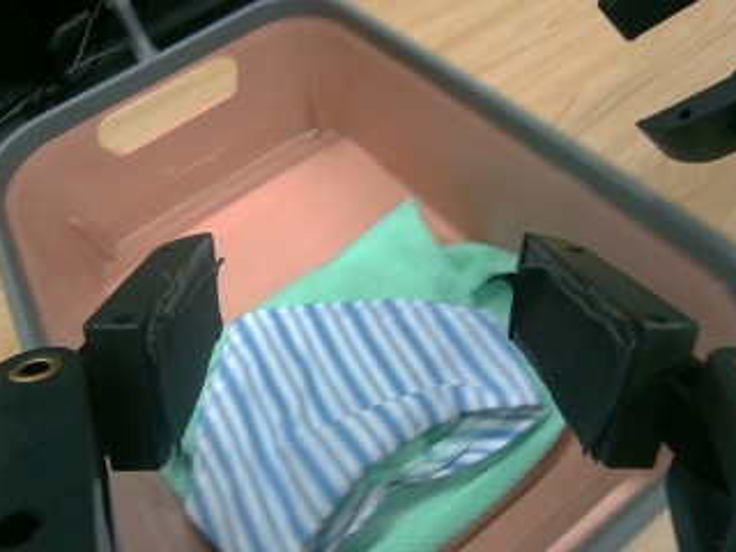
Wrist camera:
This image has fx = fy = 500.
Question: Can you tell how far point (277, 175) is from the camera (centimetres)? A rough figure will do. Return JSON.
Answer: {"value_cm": 30}

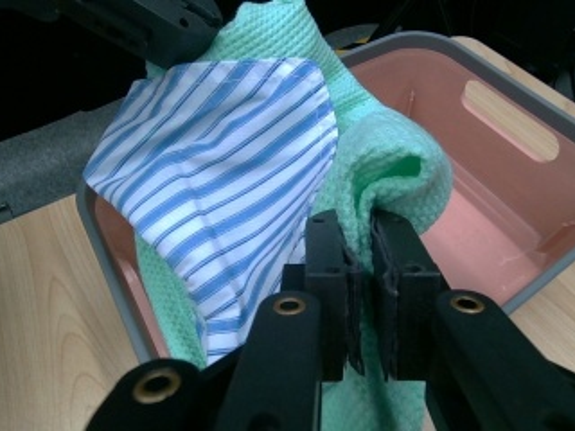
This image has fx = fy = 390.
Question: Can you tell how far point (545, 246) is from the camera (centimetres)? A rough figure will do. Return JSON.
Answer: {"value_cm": 26}

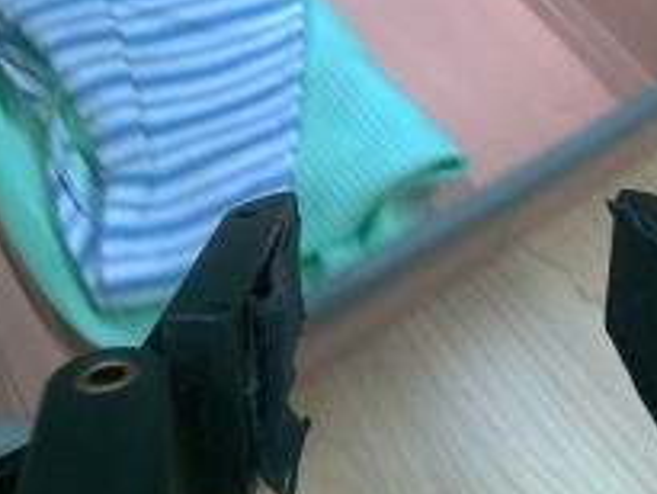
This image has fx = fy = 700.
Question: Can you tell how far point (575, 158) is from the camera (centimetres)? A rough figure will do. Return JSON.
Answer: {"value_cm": 15}

